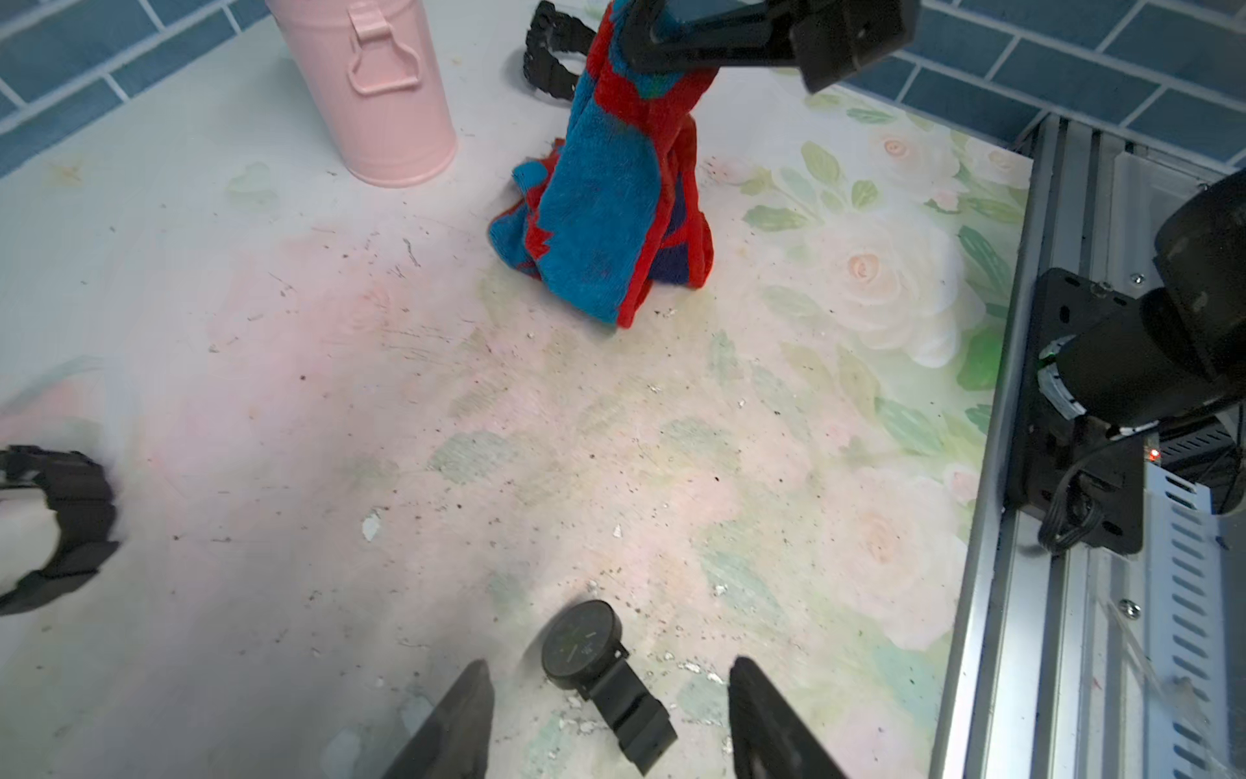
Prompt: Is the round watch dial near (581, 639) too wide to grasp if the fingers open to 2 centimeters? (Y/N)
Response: Y

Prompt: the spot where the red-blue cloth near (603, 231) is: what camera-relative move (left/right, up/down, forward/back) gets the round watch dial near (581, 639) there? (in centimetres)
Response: right 0.9 centimeters, up 19.0 centimeters, forward 4.0 centimeters

